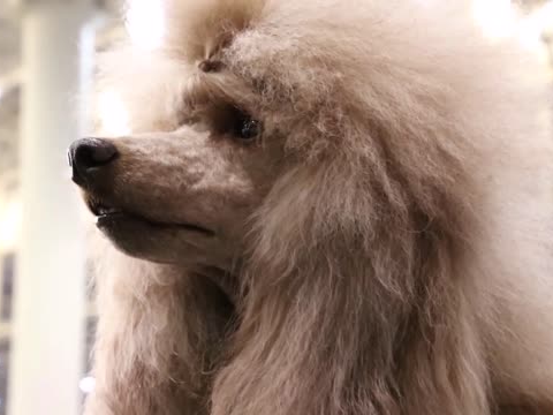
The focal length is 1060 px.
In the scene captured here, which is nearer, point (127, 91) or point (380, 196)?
point (380, 196)

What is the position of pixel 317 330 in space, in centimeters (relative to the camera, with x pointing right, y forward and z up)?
(3, 72, -8)

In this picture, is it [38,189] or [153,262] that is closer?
[153,262]

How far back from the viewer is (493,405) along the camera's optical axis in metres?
0.76

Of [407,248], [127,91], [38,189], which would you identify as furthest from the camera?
[38,189]

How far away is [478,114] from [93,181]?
0.27 m

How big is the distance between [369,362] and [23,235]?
4.00ft

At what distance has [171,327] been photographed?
816mm

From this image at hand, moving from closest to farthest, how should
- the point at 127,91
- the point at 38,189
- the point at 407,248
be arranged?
the point at 407,248 → the point at 127,91 → the point at 38,189

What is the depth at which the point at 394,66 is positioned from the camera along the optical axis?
29.4 inches

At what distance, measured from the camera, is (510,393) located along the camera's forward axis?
2.53 feet

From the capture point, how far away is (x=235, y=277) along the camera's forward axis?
79cm

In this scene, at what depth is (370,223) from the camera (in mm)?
715

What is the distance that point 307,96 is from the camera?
74 centimetres

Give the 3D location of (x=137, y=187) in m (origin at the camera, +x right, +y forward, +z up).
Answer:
(-0.09, 0.73, 0.01)

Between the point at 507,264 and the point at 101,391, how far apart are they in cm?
33

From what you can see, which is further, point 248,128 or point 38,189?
point 38,189

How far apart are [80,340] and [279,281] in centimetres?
110

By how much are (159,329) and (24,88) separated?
132 cm

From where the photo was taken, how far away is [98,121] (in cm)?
97

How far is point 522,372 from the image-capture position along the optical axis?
2.53 ft

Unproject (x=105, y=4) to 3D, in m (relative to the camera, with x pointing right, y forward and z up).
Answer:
(-0.30, 1.83, 0.35)

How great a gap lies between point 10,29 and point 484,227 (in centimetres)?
176
